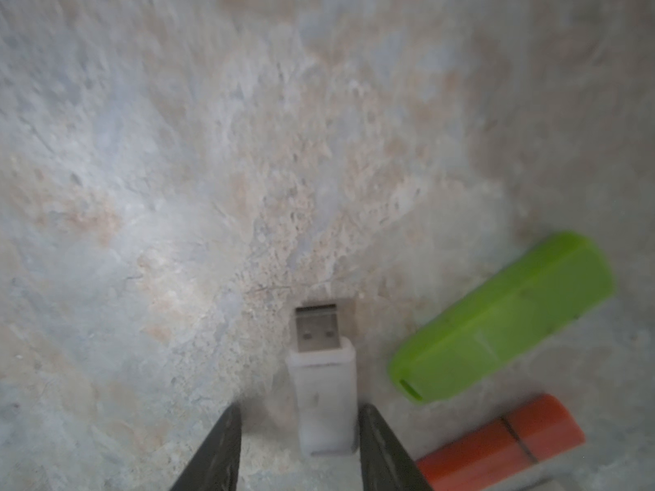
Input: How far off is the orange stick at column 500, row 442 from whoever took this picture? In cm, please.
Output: Depth: 9.4 centimeters.
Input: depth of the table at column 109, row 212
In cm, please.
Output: Around 6.6 centimeters.
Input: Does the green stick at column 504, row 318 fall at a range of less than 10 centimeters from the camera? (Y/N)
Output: Y.
